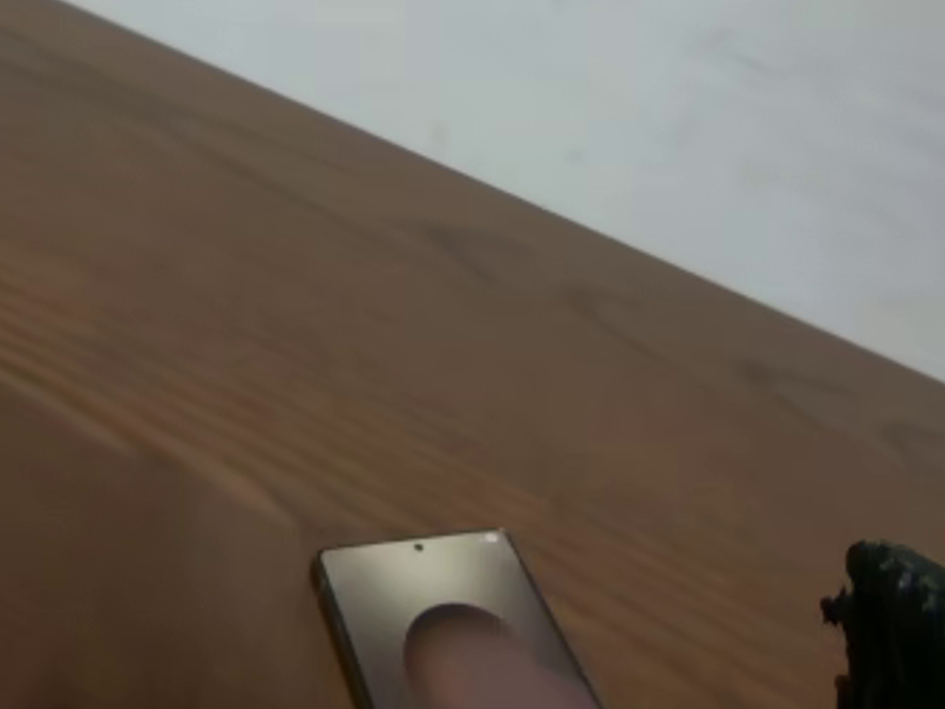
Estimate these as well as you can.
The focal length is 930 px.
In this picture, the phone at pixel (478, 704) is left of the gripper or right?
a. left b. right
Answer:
b. right
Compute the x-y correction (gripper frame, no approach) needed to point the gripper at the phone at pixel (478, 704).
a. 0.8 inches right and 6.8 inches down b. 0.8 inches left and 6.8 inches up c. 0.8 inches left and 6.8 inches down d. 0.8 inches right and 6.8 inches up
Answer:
a. 0.8 inches right and 6.8 inches down
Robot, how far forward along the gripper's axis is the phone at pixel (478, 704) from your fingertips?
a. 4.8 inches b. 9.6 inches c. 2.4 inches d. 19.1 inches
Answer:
a. 4.8 inches
